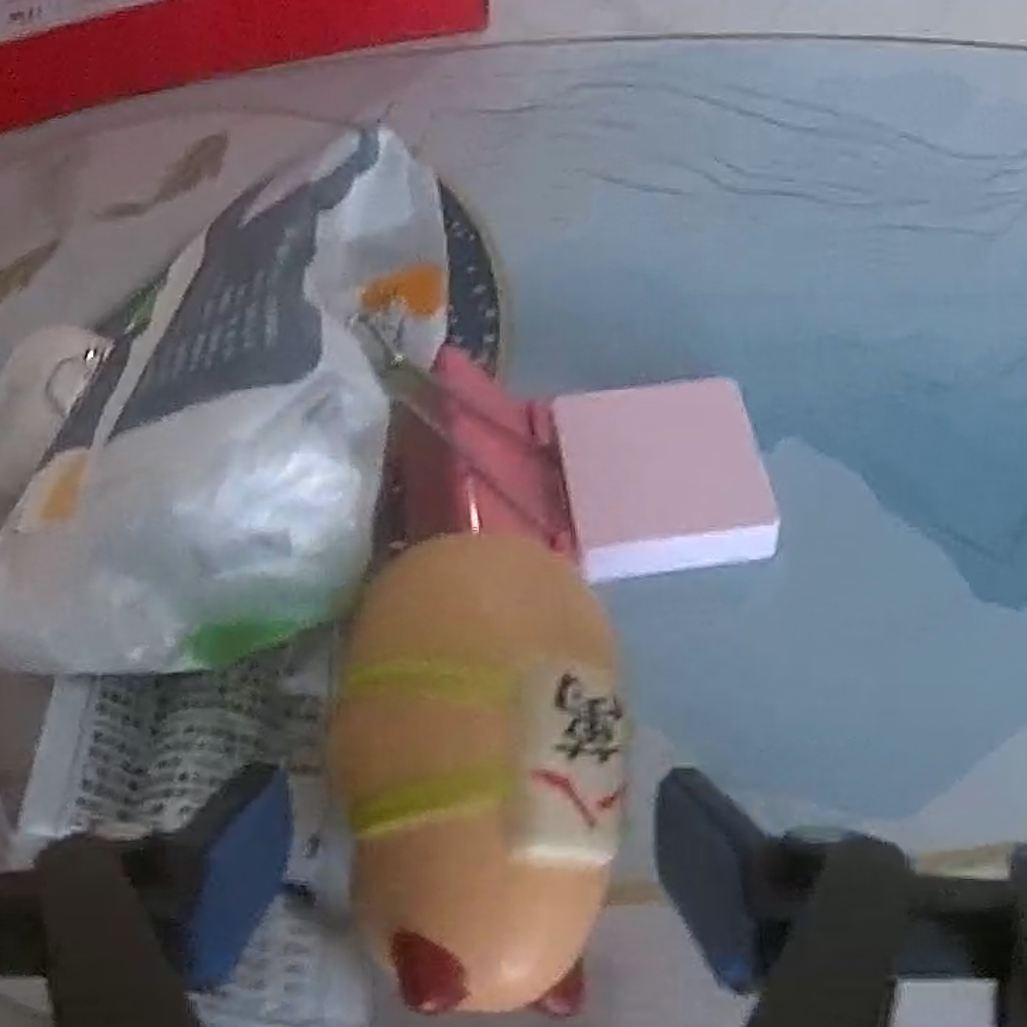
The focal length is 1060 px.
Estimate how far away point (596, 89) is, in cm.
32.7
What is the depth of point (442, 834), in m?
0.128
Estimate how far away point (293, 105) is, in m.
0.339
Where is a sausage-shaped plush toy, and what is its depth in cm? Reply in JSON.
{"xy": [481, 714], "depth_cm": 13.4}
